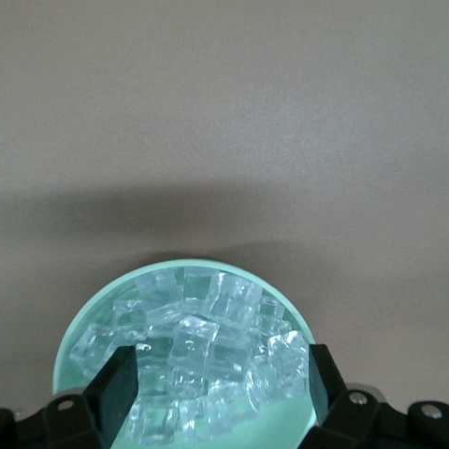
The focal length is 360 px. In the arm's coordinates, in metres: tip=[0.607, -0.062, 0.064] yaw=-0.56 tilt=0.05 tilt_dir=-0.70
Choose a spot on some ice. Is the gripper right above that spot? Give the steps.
Ice: at (230, 304)
Where the gripper would land: (222, 331)
Error right in the picture ≈ 0.004 m
Error up in the picture ≈ 0.016 m
Picture right, in the arm's axes = (cos(yaw), sin(yaw)) = (cos(-0.56), sin(-0.56)) = (0.847, -0.531)
Picture up, in the arm's axes = (-sin(yaw), cos(yaw)) = (0.531, 0.847)
Move = error right * picture right + error up * picture up = 0.004 * (0.847, -0.531) + 0.016 * (0.531, 0.847) = (0.012, 0.011) m
Goal = tip + move = (0.607, -0.062) + (0.012, 0.011) = (0.619, -0.051) m
Distance to move = sqrt(0.012^2 + 0.011^2) = 0.016 m
Lined up (within 0.02 m)? 0.016 < 0.02, so yes
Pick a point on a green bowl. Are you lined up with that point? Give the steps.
Green bowl: at (280, 427)
Where the gripper would land: (222, 331)
Error right in the picture ≈ 0.029 m
Error up in the picture ≈ -0.052 m
Picture right, in the arm's axes = (cos(yaw), sin(yaw)) = (cos(-0.56), sin(-0.56)) = (0.847, -0.531)
Picture up, in the arm's axes = (-sin(yaw), cos(yaw)) = (0.531, 0.847)
Move = error right * picture right + error up * picture up = 0.029 * (0.847, -0.531) + (-0.052) * (0.531, 0.847) = (-0.003, -0.059) m
Goal = tip + move = (0.607, -0.062) + (-0.003, -0.059) = (0.604, -0.121) m
Distance to move = sqrt((-0.003)^2 + (-0.059)^2) = 0.059 m
Lined up (within 0.02 m)? 0.059 >= 0.02, so no
